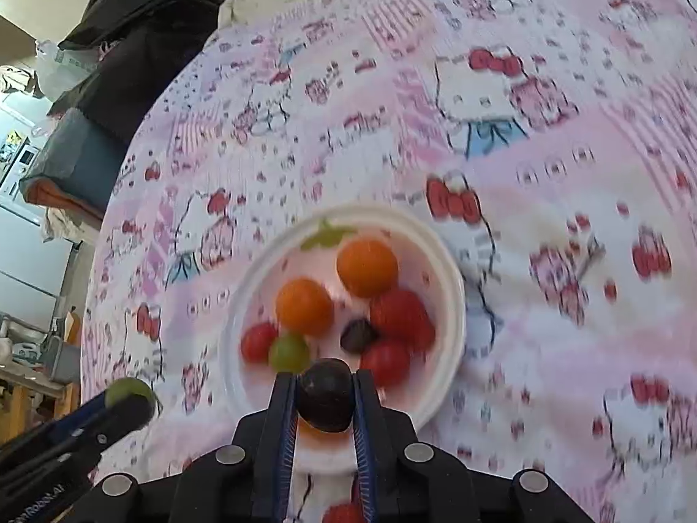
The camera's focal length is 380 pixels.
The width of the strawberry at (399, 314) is 3.2 centimeters.
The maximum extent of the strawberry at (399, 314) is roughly 4.6 centimeters.
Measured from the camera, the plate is 31.7 centimeters away.
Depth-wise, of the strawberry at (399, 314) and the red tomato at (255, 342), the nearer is the strawberry.
